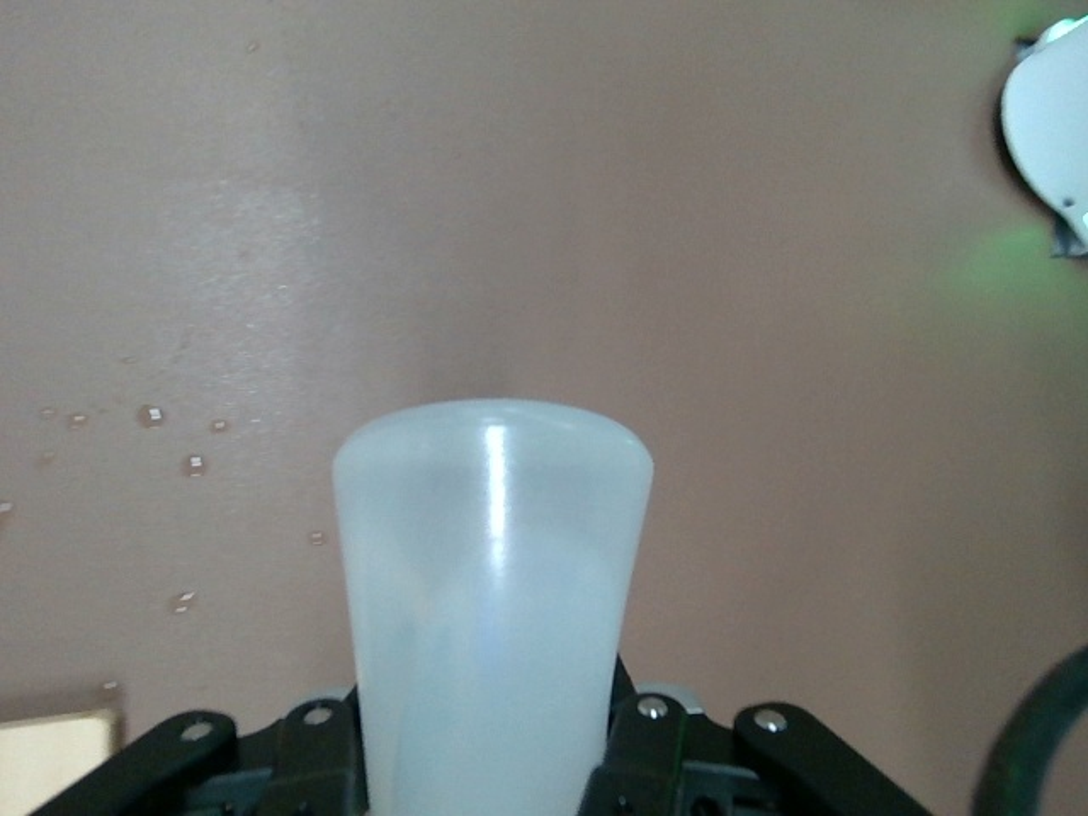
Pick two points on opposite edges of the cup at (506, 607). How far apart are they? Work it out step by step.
Actual span ~ 4.7 cm
Endpoints: (349, 607), (623, 607)
Span in the image = 623 - 349 = 274 px
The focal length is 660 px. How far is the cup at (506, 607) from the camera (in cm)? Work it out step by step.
Depth = focal length * actual span / span in the image = 660 * 4.7 / 274 = 11.3 cm
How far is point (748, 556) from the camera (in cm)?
38.7
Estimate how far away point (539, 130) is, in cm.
39.6
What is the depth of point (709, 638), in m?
0.372
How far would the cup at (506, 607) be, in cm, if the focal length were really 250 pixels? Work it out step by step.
Depth = focal length * actual span / span in the image = 250 * 4.7 / 274 = 4.3 cm
